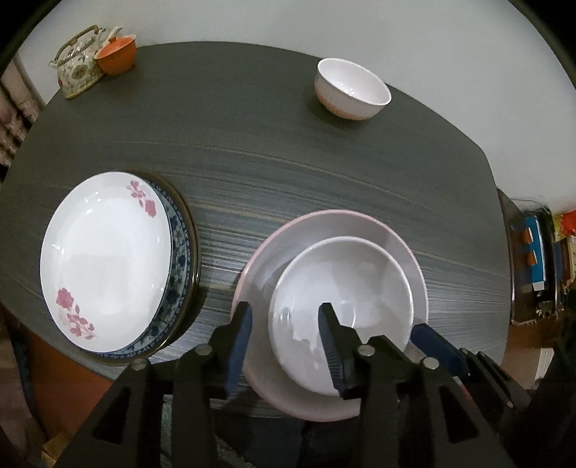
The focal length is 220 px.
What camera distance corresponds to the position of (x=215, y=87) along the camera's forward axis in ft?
0.786

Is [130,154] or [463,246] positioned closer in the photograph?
[130,154]

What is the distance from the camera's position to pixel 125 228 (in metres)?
0.169

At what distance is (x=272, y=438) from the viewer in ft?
0.518

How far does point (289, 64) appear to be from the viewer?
0.282 m

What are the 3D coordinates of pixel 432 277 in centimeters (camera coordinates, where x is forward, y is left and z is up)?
(23.4, -18.7, -3.8)

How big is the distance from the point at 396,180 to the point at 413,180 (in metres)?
0.035

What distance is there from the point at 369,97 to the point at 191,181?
0.860ft

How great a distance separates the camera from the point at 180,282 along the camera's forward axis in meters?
0.160

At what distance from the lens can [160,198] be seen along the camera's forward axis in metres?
0.161

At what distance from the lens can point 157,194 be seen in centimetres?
16.1

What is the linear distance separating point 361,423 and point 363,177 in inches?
9.92

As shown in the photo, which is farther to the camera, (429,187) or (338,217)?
(429,187)

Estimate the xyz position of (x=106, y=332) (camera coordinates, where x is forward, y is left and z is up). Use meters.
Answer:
(0.140, 0.161, -0.077)

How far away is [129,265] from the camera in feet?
0.541

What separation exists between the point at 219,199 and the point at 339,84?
0.244 metres

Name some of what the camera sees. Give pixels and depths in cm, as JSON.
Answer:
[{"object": "white bowl", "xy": [342, 310], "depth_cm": 16.4}]

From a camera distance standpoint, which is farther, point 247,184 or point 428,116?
point 428,116
